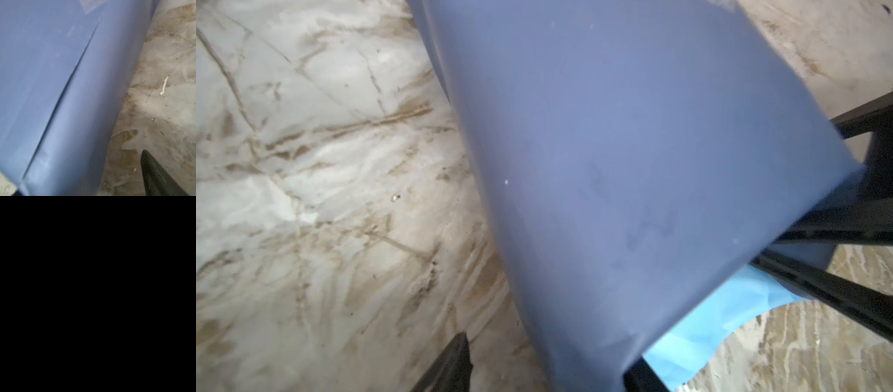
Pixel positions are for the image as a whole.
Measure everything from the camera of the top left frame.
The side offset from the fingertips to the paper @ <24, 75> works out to 3 centimetres left.
